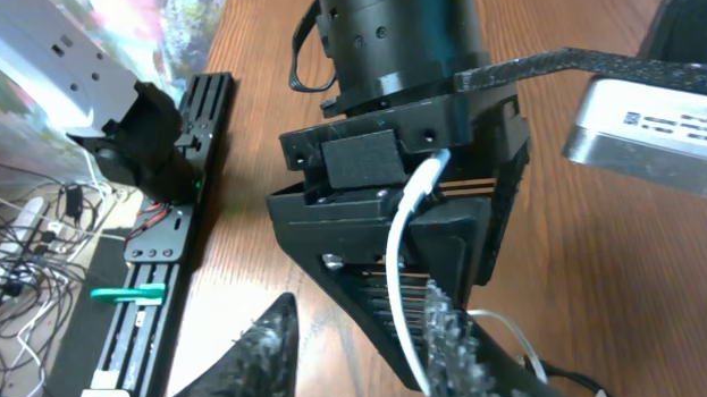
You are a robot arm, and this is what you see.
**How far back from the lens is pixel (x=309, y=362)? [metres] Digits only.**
0.36

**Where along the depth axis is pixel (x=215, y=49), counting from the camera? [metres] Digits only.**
0.62

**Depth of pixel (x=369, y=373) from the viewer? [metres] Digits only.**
0.35

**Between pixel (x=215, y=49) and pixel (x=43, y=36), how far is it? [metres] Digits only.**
0.38

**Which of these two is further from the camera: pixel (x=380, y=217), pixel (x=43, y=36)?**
pixel (x=43, y=36)

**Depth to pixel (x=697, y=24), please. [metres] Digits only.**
0.11

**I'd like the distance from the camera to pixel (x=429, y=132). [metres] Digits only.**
0.10

